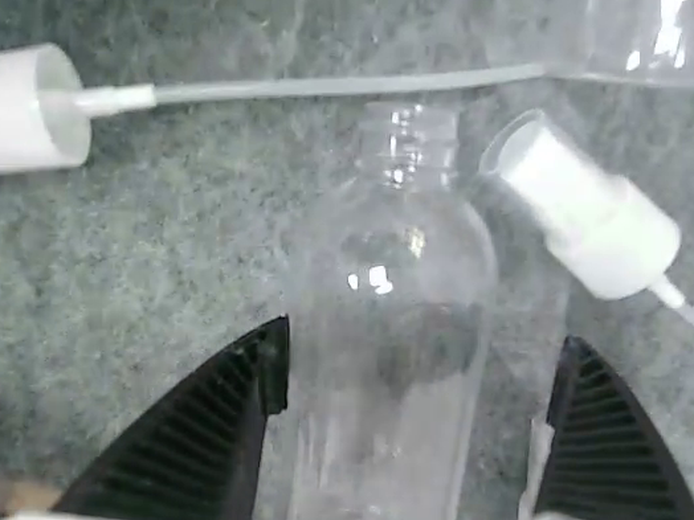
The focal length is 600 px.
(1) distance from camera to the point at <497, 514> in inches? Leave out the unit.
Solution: 6.6
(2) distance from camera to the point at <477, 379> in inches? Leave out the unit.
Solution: 6.0
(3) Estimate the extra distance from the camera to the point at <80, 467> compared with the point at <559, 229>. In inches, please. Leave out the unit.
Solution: 1.0
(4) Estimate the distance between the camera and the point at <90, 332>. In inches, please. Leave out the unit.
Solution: 5.7
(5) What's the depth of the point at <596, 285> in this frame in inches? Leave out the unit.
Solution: 5.4
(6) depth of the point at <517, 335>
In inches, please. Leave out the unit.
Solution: 6.0
